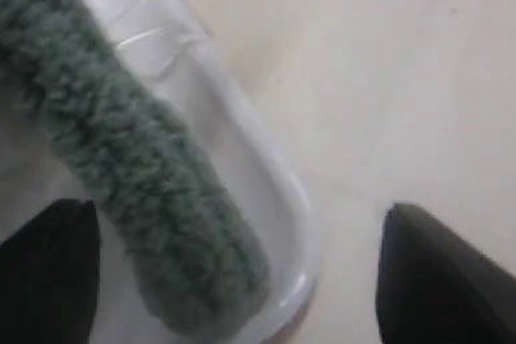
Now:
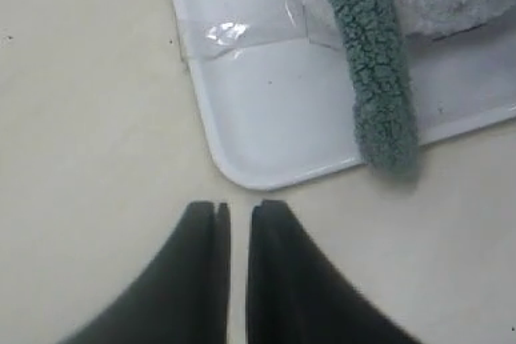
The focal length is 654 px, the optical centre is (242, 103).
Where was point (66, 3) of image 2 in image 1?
out of view
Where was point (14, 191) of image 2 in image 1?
out of view
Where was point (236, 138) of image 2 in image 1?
out of view
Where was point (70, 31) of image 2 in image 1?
out of view
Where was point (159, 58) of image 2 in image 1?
out of view
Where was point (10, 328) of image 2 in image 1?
out of view
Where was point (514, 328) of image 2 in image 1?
out of view
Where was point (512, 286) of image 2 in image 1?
out of view
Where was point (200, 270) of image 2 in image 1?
on the gripper
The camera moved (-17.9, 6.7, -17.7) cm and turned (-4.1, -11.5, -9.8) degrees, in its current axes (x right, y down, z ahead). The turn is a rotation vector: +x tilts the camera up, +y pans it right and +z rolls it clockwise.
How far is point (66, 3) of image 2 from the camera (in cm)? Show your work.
Same point in image 1: out of view, so can't triangulate
Depth by eye: about 45.5 cm
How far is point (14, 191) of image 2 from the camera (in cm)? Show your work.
Same point in image 1: out of view, so can't triangulate
Depth by eye: about 39.3 cm
